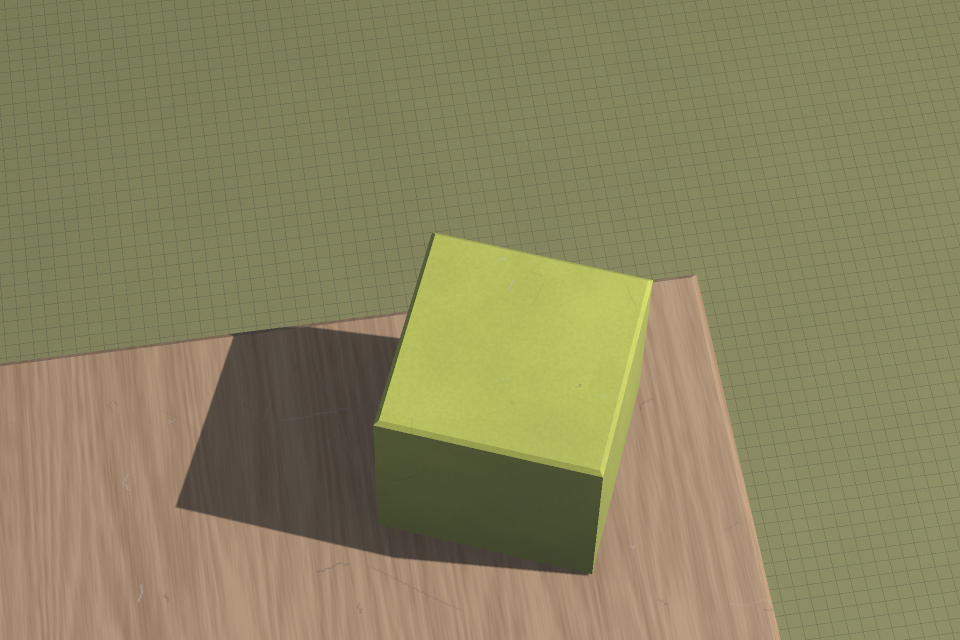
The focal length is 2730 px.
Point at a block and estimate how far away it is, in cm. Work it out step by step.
Position in the image: (510, 401)
Endpoints: (473, 546), (540, 256)
Size in pixels = √((540 - 473)² + (546 - 256)²) = 298 px
Real size ≈ 7.2 cm
Depth = focal length · real size / size in pixels = 2730 · 7.2 / 298 = 66.0 cm
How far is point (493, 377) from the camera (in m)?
0.612
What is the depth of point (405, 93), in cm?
171.6
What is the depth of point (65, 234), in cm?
166.0
